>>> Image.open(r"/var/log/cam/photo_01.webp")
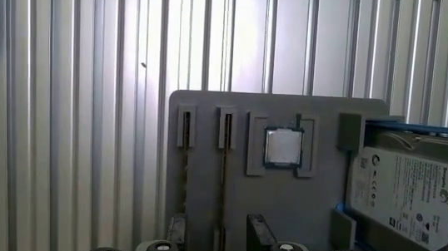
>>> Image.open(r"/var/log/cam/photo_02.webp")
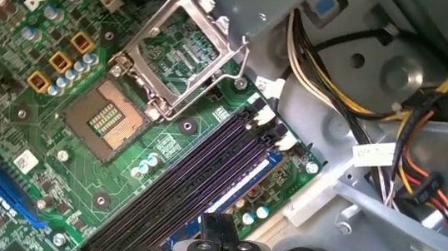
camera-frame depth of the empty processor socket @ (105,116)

Approximately 0.210 meters

